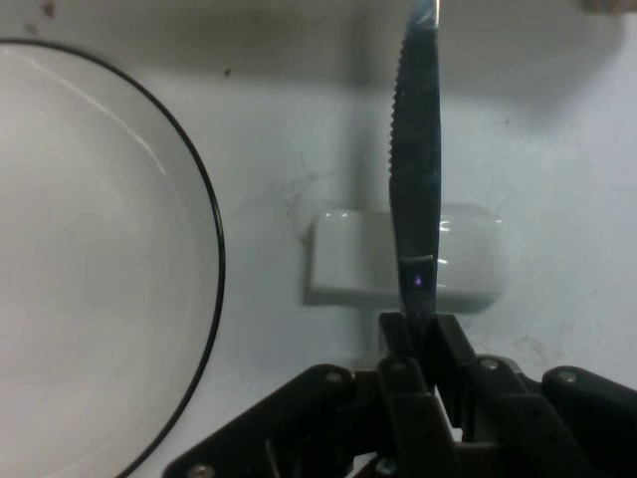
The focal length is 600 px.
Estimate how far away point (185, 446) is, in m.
0.238
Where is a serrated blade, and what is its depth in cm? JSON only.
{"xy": [414, 181], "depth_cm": 17.8}
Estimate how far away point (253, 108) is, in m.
0.263
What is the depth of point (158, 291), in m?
0.245
